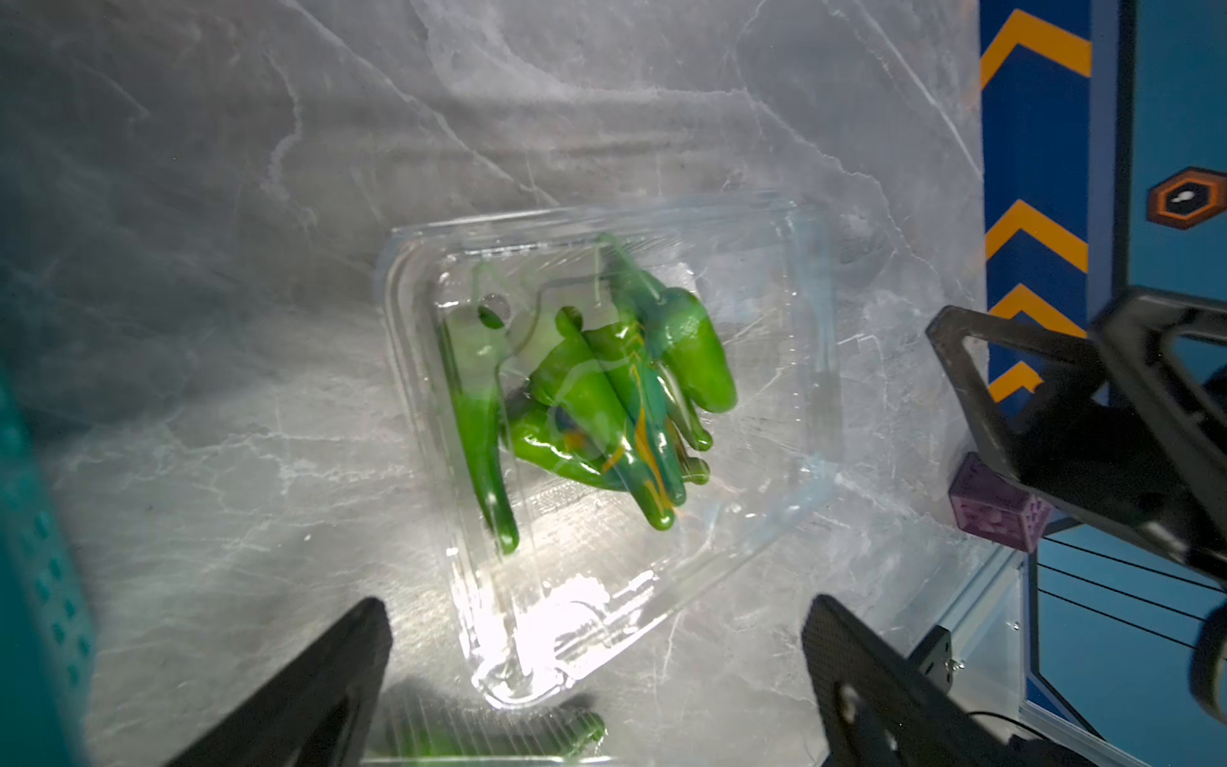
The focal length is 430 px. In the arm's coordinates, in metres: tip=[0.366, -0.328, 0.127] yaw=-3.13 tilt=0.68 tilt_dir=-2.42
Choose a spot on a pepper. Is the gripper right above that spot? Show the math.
Pepper: at (684, 342)
Spot straight below the gripper: (485, 505)
Offset right in the image ≈ 0.056 m
Offset up in the image ≈ 0.059 m
Image right, in the arm's axes = (cos(yaw), sin(yaw)) = (cos(-3.13), sin(-3.13)) = (-1.000, -0.012)
Image up, in the arm's axes = (-sin(yaw), cos(yaw)) = (0.012, -1.000)
Move = offset right × image right + offset up × image up = 0.056 × (-1.000, -0.012) + 0.059 × (0.012, -1.000) = (-0.055, -0.060) m
Goal = tip + move = (0.366, -0.328) + (-0.055, -0.060) = (0.311, -0.388) m
Distance to move = √((-0.055)² + (-0.060)²) = 0.081 m
Lined up (within 0.02 m)? 0.081 ≥ 0.02, so no
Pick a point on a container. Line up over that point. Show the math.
Container: at (556, 603)
Spot straight below the gripper: (485, 505)
Offset right in the image ≈ 0.038 m
Offset up in the image ≈ -0.056 m
Image right, in the arm's axes = (cos(yaw), sin(yaw)) = (cos(-3.13), sin(-3.13)) = (-1.000, -0.012)
Image up, in the arm's axes = (-sin(yaw), cos(yaw)) = (0.012, -1.000)
Move = offset right × image right + offset up × image up = 0.038 × (-1.000, -0.012) + (-0.056) × (0.012, -1.000) = (-0.039, 0.056) m
Goal = tip + move = (0.366, -0.328) + (-0.039, 0.056) = (0.327, -0.272) m
Distance to move = √((-0.039)² + 0.056²) = 0.068 m
Lined up before moving (within 0.02 m)? 0.068 ≥ 0.02, so no
